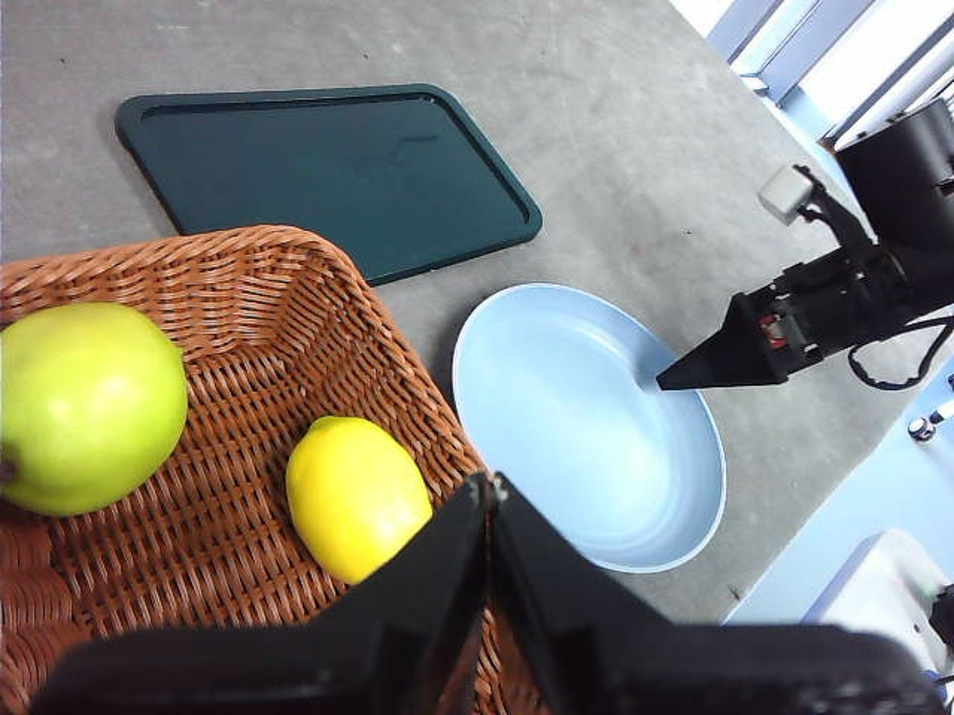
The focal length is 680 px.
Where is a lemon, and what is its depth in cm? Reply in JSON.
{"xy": [359, 496], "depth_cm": 27.4}
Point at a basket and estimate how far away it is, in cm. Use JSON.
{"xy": [270, 285], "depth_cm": 34.2}
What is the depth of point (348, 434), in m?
0.292
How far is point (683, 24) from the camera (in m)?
0.964
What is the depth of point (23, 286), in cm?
26.1
